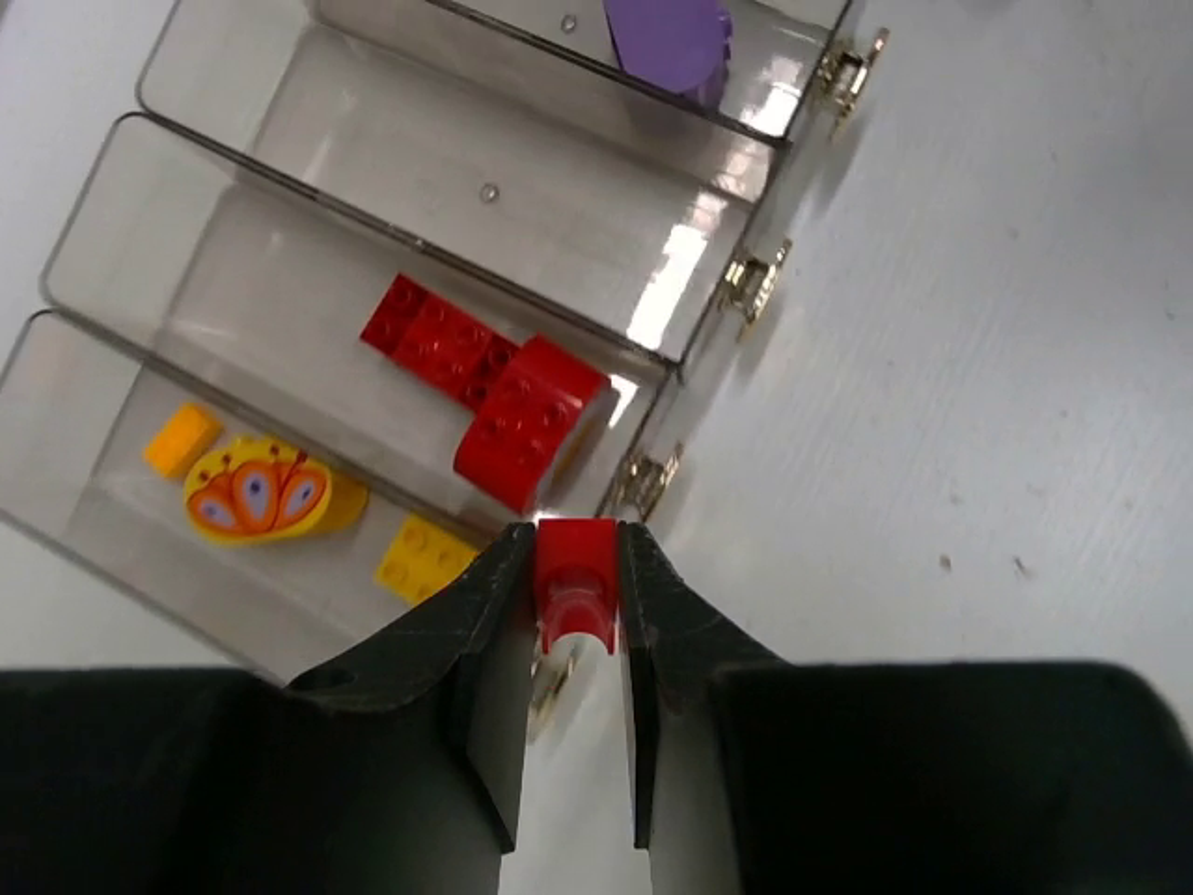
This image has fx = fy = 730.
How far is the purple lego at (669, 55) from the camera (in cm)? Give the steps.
Actual span: about 4.2 cm
Endpoints: (616, 55), (729, 55)
Span in the image = 729 - 616 = 113 px
Depth = focal length * actual span / span in the image = 730 * 4.2 / 113 = 27.1 cm
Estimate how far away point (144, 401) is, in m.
0.327
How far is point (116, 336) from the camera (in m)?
0.265
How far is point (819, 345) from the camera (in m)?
0.288
